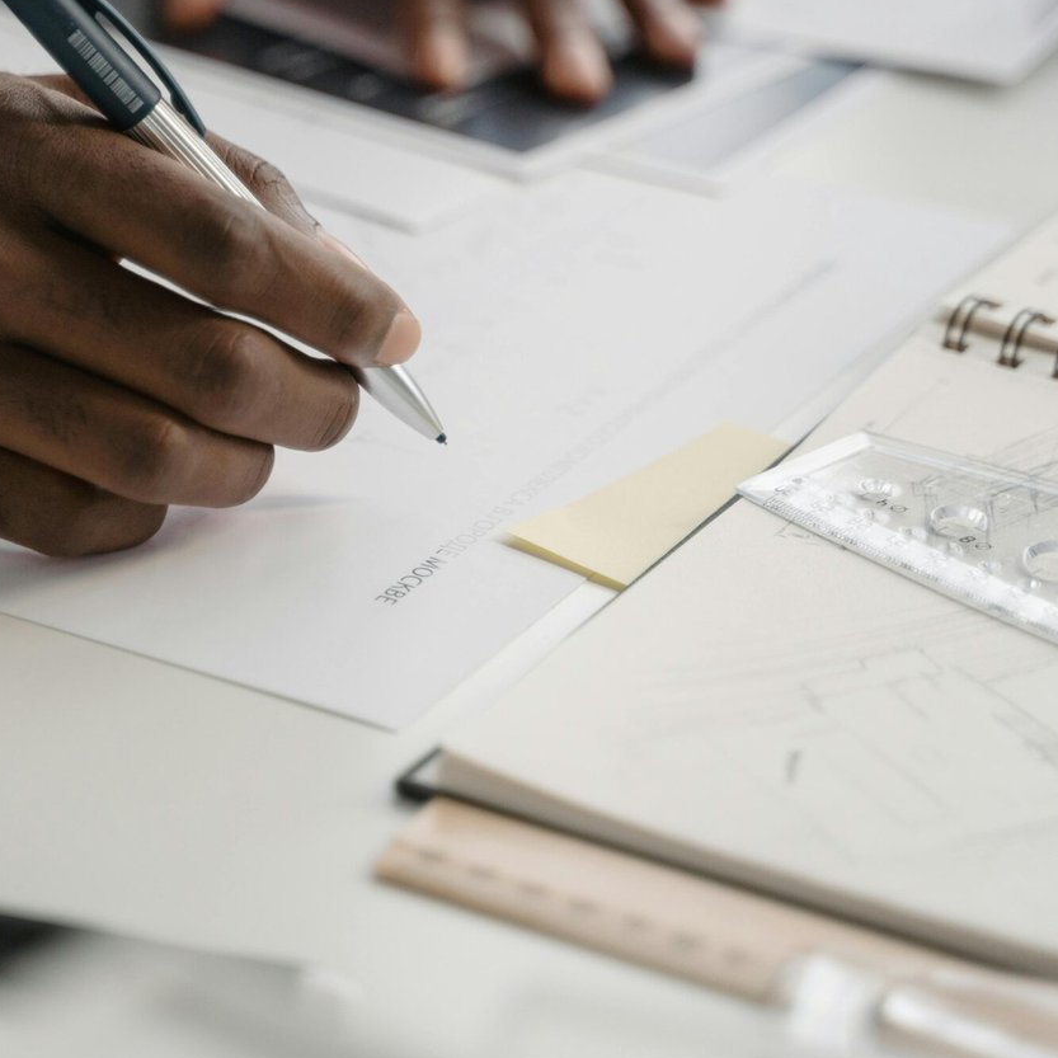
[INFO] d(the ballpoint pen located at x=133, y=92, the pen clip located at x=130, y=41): 0.02 metres
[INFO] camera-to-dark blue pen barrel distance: 0.48 metres
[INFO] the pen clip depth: 0.50 metres
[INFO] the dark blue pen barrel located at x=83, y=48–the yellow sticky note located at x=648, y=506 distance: 0.12 metres
